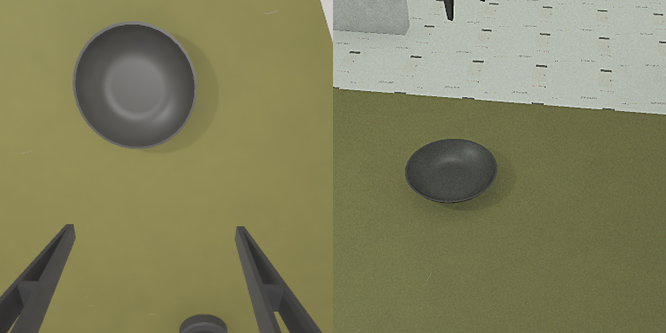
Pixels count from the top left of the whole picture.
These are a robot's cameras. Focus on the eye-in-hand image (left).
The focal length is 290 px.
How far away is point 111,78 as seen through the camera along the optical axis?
361 millimetres

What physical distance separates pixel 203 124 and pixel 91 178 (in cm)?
17.6

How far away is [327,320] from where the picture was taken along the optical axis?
52.7 centimetres

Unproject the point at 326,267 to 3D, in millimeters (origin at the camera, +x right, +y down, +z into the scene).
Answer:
(259, 164, 478)

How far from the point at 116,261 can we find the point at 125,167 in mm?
169

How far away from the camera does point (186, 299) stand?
51.3cm

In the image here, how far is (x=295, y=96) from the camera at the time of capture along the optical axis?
1.213 feet

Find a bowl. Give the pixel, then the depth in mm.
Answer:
(134, 84), 364 mm

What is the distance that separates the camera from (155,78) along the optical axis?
36.0cm

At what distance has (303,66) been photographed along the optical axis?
35.6 centimetres

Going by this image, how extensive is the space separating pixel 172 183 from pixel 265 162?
0.132m

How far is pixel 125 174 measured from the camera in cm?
41.8

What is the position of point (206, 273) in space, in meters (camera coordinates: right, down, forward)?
(0.066, 0.179, 0.489)

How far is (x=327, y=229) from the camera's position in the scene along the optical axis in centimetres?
44.8
